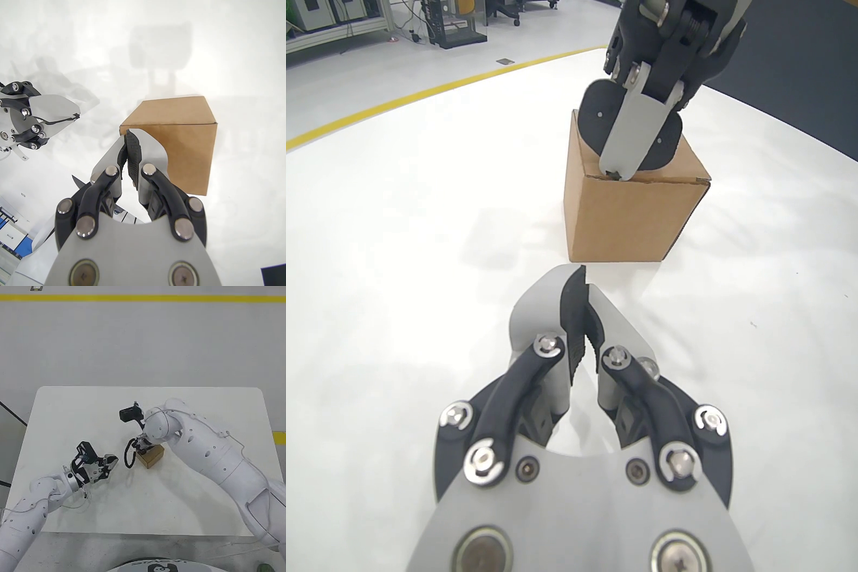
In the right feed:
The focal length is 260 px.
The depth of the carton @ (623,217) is 18.3 cm.
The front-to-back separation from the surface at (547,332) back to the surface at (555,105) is 28.3 cm.
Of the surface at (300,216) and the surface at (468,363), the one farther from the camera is the surface at (300,216).
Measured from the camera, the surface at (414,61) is 194.8 cm away.
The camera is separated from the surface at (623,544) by 4.8 cm.
